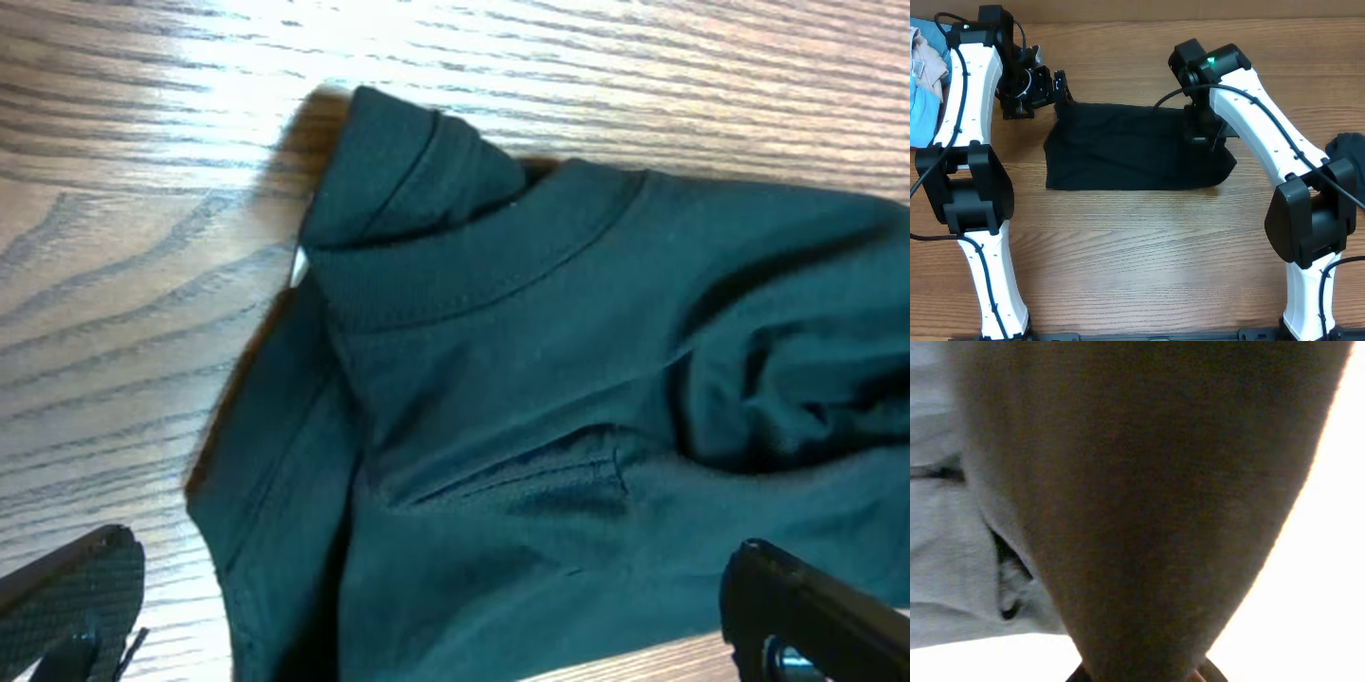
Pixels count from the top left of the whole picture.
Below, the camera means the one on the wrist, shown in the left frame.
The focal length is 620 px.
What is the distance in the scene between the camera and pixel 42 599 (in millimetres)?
70

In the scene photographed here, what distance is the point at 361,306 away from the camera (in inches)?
6.54

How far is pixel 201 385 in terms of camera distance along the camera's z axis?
0.164 meters

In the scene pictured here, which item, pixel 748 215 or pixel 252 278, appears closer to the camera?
pixel 252 278

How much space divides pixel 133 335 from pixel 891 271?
25.4 centimetres

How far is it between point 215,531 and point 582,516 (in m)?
0.124

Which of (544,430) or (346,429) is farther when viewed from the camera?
(544,430)

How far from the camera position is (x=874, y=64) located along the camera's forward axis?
0.210 metres

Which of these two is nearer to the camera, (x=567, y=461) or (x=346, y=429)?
(x=346, y=429)

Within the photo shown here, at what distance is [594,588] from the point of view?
0.797 ft

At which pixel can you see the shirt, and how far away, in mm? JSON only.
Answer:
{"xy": [625, 379], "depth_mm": 207}

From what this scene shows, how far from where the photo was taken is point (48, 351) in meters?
0.145

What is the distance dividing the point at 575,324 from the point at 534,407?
0.029 metres

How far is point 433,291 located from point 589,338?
55 mm

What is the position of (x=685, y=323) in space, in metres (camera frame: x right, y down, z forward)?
(0.077, -0.006, 0.209)

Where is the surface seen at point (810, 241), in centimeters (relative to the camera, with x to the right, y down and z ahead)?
(12.4, -3.5, 21.8)

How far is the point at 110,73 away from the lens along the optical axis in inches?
5.09

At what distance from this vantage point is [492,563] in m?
0.218
